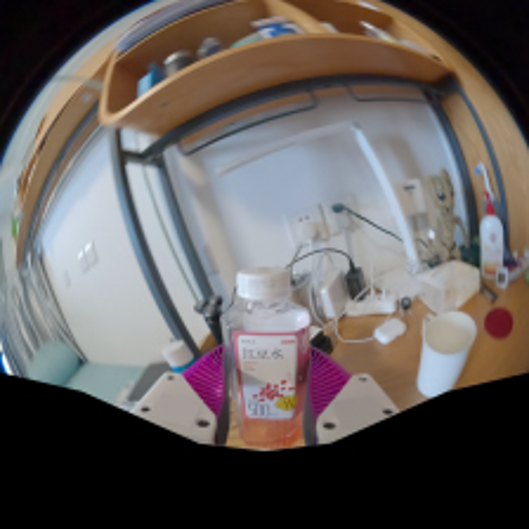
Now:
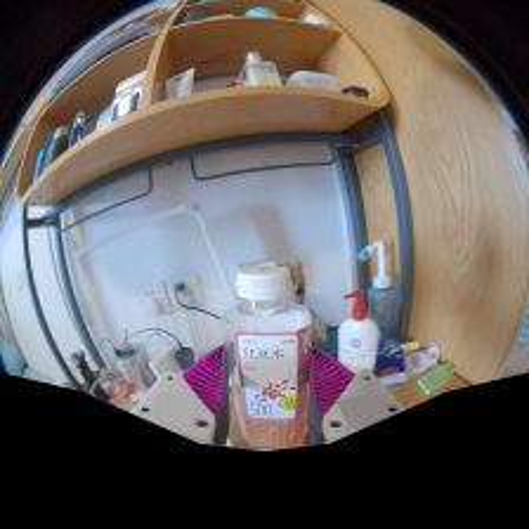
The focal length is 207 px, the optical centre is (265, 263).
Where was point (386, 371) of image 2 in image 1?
[507, 267]
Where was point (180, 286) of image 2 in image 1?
[338, 208]
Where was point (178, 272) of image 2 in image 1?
[333, 194]
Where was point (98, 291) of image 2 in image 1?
[228, 229]
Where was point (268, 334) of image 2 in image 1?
moved
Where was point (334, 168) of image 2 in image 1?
[430, 112]
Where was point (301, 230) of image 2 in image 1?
[425, 158]
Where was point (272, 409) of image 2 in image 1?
moved
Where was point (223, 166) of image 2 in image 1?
[353, 101]
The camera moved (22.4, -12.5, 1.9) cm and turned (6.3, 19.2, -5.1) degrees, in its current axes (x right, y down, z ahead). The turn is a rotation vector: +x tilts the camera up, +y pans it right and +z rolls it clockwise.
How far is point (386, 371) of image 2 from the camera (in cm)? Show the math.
Match in image 1: (507, 267)
Lens distortion: too large to triangulate
Depth ≈ 30.9 cm
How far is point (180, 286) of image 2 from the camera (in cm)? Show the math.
Match in image 1: (338, 208)
Lens distortion: too large to triangulate
Depth ≈ 46.5 cm
